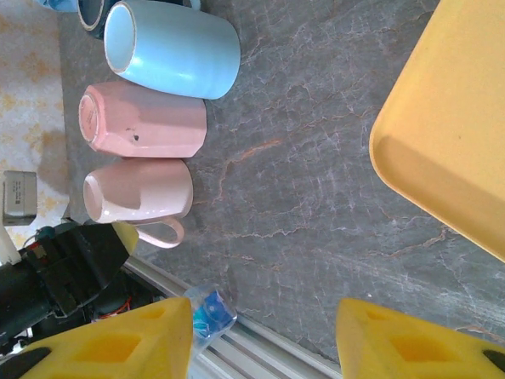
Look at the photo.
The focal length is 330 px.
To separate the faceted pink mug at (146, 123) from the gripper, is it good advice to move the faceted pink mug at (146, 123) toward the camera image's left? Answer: Yes.
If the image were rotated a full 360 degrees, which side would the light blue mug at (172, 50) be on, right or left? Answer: Left.
